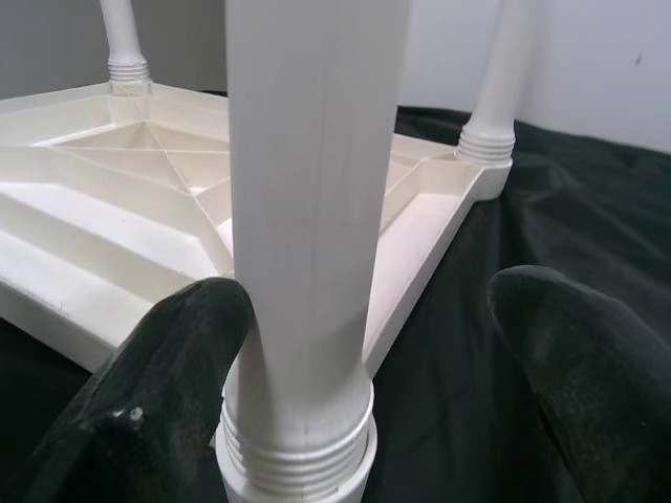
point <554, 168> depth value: 38.0 cm
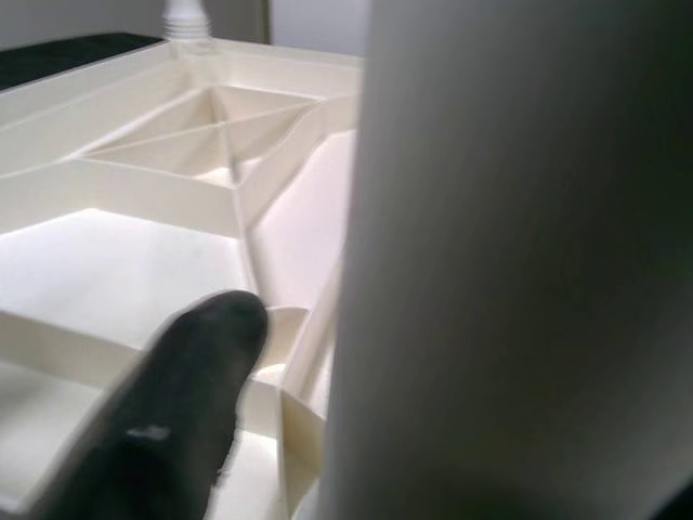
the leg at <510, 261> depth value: 5.6 cm
